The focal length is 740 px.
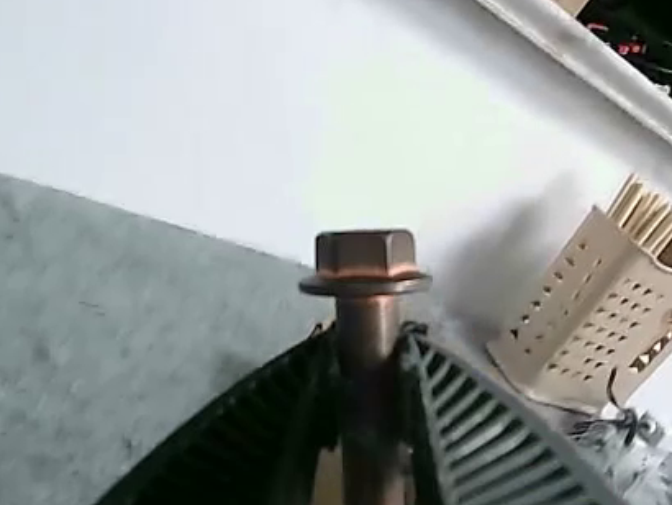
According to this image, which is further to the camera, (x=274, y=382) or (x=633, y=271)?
(x=633, y=271)

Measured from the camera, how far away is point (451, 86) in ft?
1.807

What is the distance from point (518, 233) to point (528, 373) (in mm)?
130

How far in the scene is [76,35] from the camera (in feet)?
1.401

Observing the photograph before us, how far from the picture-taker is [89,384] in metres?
0.340

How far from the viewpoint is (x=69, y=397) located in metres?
0.326

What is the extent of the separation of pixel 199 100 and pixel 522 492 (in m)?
0.425

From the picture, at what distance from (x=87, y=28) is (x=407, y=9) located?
0.673ft

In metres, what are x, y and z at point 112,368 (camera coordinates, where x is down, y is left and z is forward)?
(0.054, 0.104, 0.358)

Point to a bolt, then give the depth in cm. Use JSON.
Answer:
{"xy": [364, 266], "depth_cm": 11.3}

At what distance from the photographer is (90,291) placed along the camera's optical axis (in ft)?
1.316

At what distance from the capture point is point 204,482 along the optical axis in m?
0.096

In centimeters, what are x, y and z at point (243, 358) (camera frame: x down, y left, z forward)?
(6.0, 5.2, 42.6)

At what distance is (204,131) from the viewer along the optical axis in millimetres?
491

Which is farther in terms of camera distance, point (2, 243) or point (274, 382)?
point (2, 243)

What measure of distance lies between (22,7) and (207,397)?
231mm

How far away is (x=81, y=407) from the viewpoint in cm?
32.5

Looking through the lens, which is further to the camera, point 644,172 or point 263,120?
point 644,172
